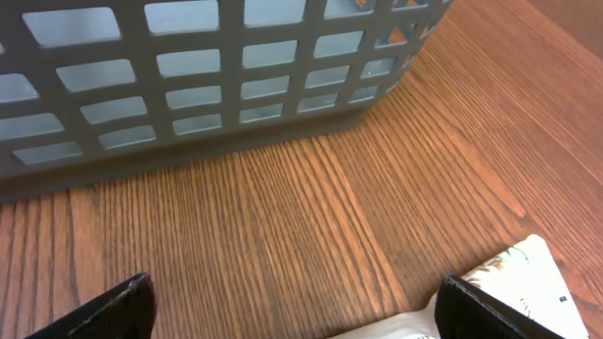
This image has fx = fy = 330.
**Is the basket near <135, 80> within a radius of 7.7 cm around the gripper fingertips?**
no

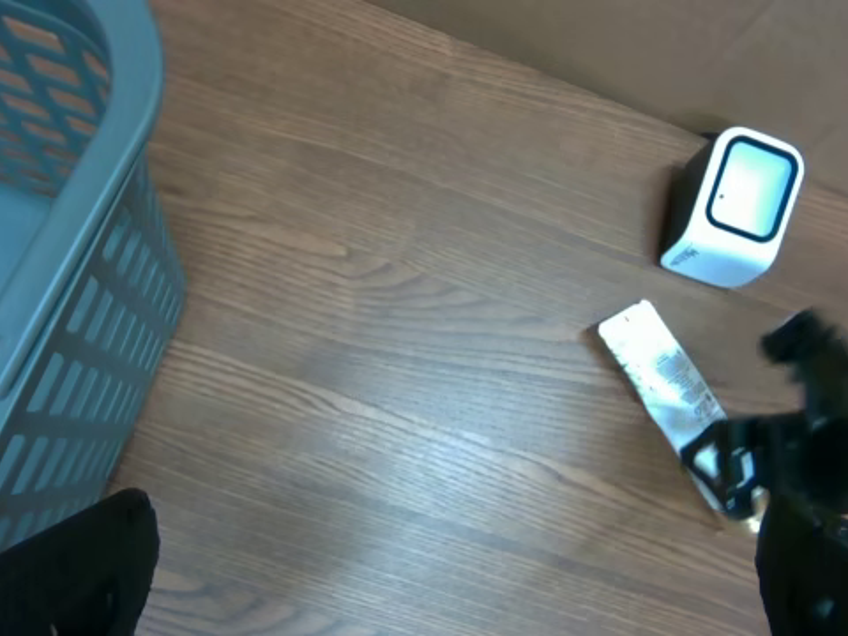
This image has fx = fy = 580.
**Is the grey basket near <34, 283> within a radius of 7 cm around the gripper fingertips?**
no

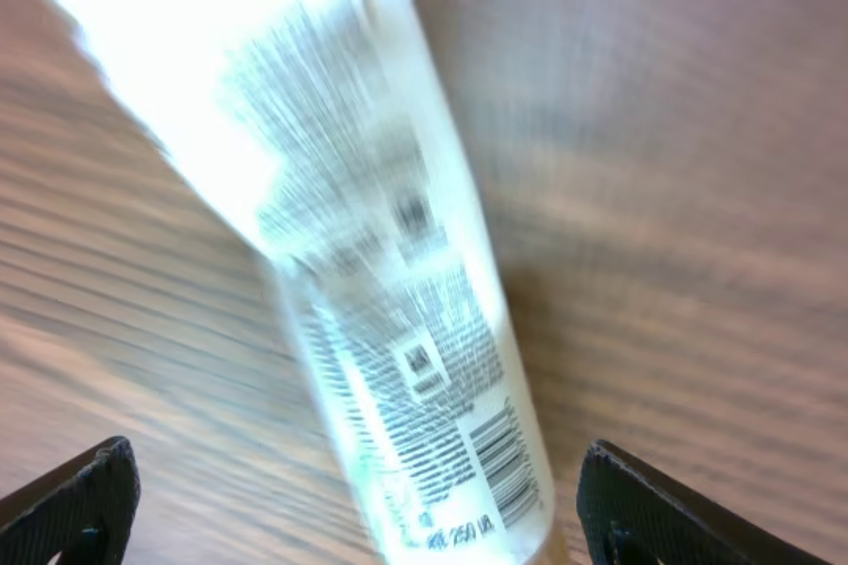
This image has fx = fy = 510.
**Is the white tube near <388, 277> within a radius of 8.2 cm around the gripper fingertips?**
yes

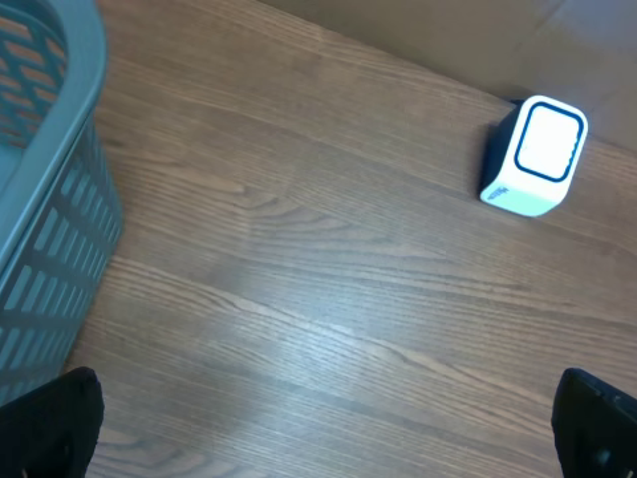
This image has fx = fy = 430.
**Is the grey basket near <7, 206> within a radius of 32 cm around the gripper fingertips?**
yes

